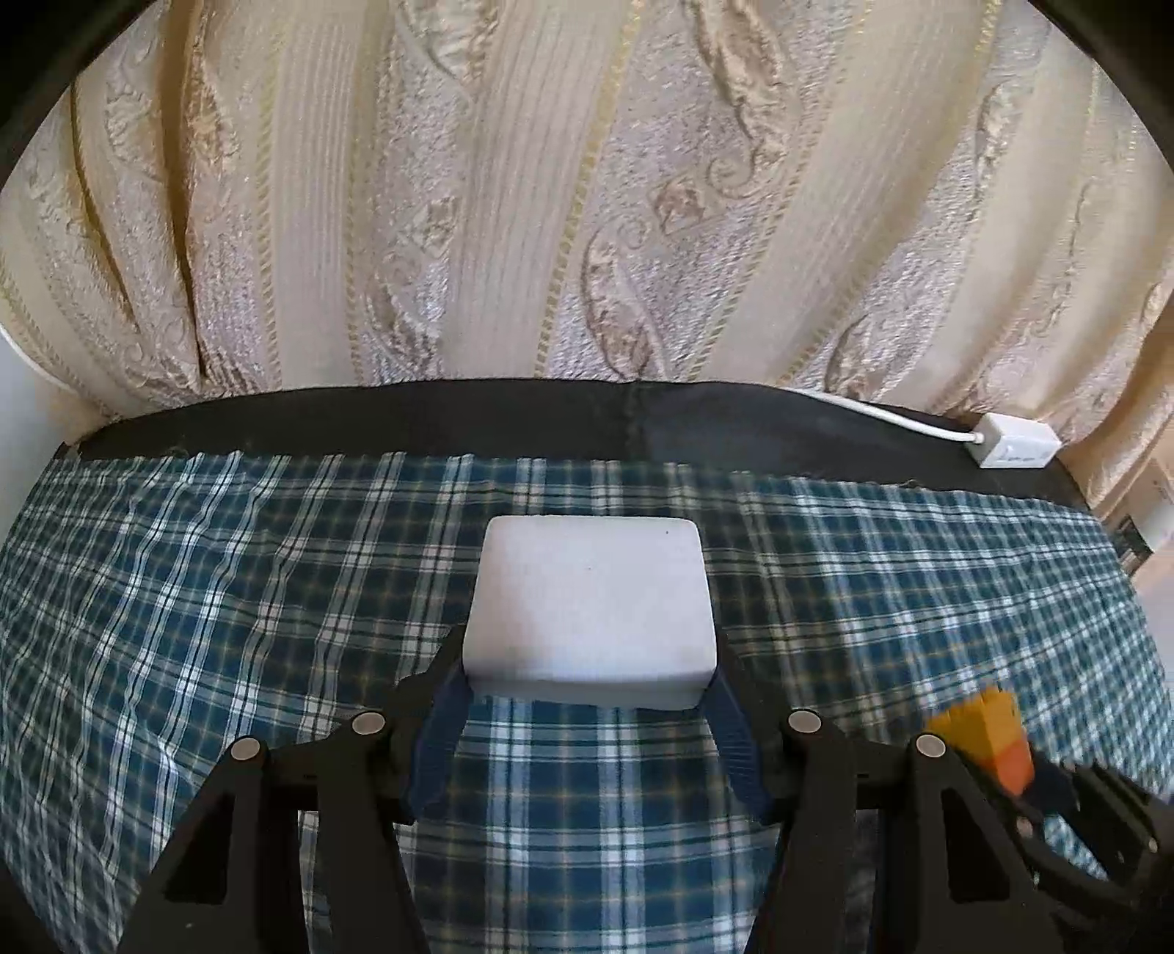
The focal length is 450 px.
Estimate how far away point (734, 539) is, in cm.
21.1
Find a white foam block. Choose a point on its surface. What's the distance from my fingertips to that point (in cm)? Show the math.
Where the fingertips would meet: pixel (589, 633), depth: about 13.1 cm
White foam block: pixel (593, 610), depth: about 10.4 cm
Forward = object depth - fingertip depth = 10.4 - 13.1 = -2.7 cm
Right of the fingertips: about 0.1 cm
Down from the fingertips: about -1.3 cm
Total distance = sqrt(forward^2 + right^2 + down^2) = sqrt((-2.7)^2 + 0.1^2 + (-1.3)^2) = 3.0 cm
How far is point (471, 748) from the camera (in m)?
0.14
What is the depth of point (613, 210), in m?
0.19
